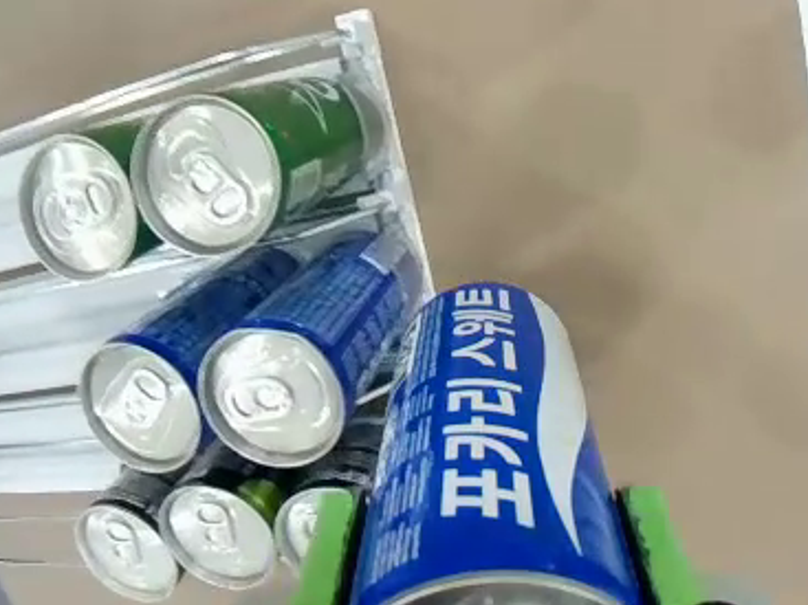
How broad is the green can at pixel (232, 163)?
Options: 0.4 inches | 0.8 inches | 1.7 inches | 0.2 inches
1.7 inches
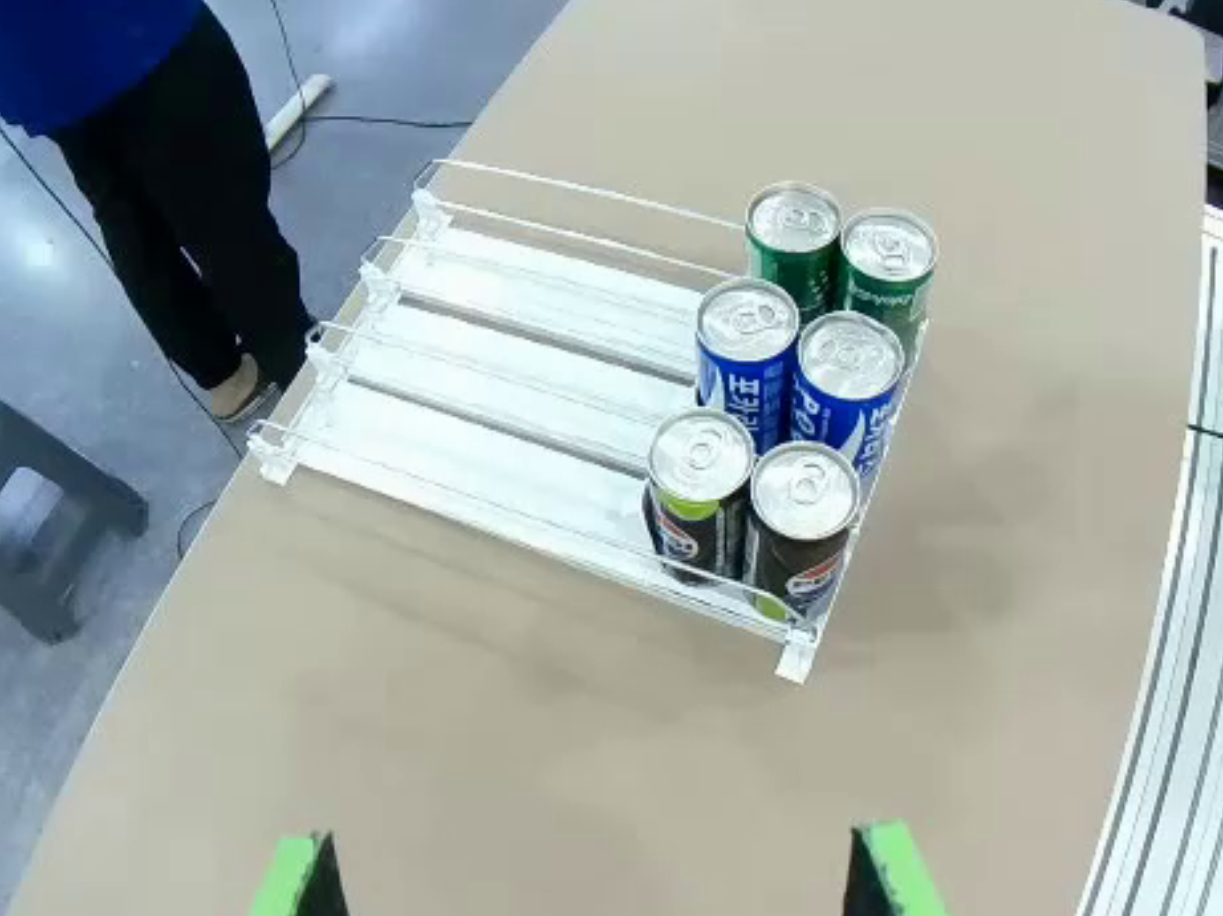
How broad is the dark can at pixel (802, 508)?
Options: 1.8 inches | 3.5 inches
1.8 inches
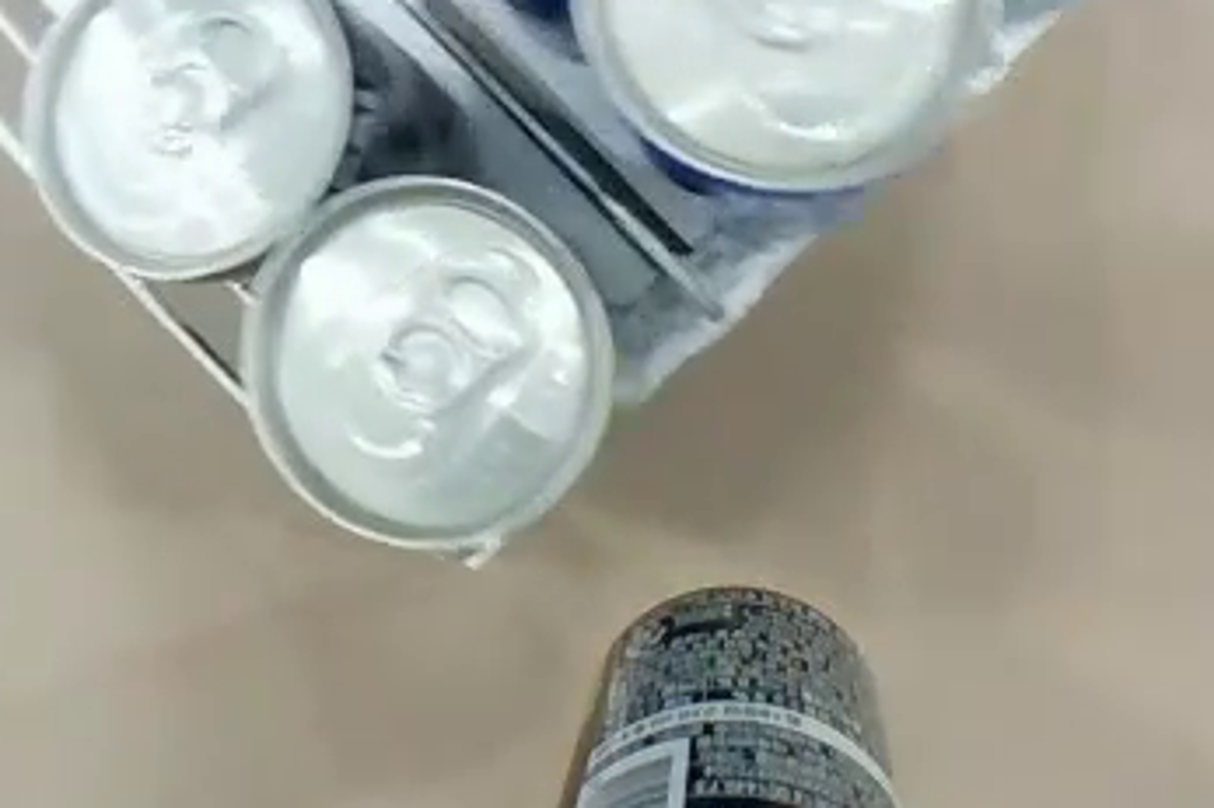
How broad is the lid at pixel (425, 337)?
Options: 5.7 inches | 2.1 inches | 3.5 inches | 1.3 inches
2.1 inches
